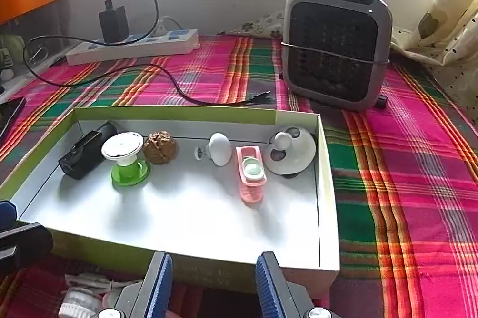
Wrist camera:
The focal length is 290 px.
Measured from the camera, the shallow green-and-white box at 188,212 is 209 mm away.
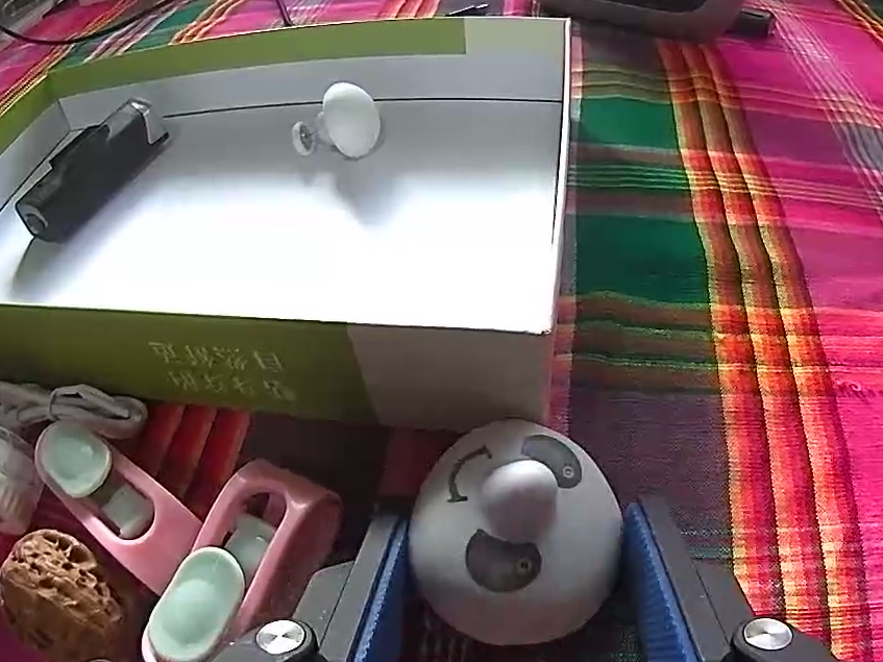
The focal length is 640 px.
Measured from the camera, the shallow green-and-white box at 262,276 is 174 mm away.
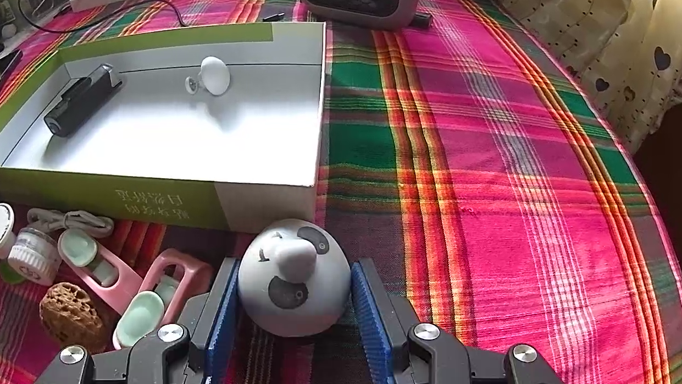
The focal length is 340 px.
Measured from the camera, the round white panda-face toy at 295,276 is 103 mm away.
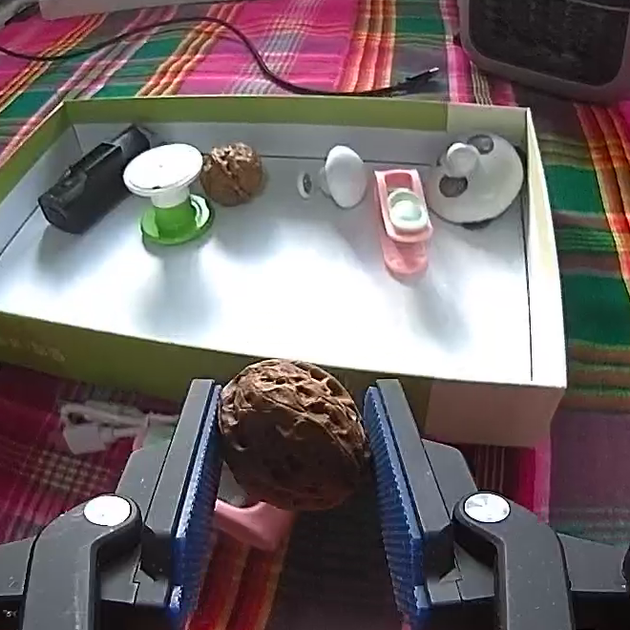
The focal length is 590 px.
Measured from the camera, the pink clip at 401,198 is 225 mm away.
